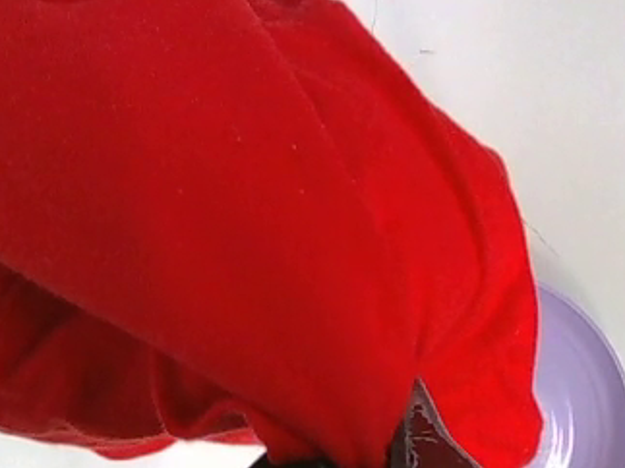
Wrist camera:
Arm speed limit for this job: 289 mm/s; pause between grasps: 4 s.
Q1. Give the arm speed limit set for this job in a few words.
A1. 289 mm/s

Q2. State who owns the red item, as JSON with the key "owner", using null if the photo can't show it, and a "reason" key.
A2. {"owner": null, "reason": "The photo can't show who owns it."}

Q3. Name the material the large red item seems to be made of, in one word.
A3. Fabric

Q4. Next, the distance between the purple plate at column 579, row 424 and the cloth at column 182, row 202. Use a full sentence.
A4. As the crow flies, the purple plate at column 579, row 424 to the cloth at column 182, row 202 is 411 mm.

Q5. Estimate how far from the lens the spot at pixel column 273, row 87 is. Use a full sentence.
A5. Relative to the camera, the spot at pixel column 273, row 87 sits at a depth of 122 mm.

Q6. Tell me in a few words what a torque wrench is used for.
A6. Tightening bolts to a set torque

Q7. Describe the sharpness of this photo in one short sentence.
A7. The photo is somewhat soft and blurry, with little fine detail.

